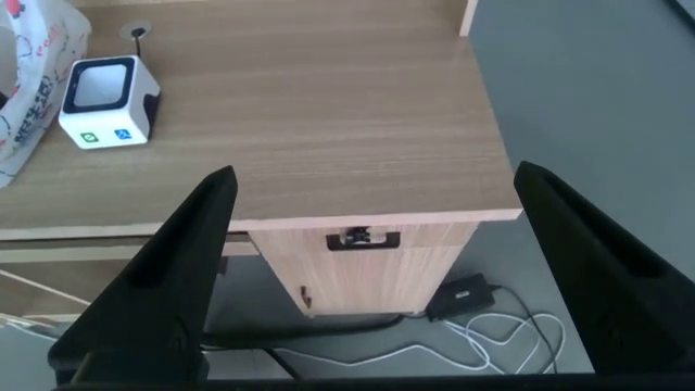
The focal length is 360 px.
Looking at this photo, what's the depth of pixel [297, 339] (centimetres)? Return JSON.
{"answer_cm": 102.2}
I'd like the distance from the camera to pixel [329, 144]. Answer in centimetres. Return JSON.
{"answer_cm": 48.1}
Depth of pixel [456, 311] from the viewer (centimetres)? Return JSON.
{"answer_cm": 105.8}
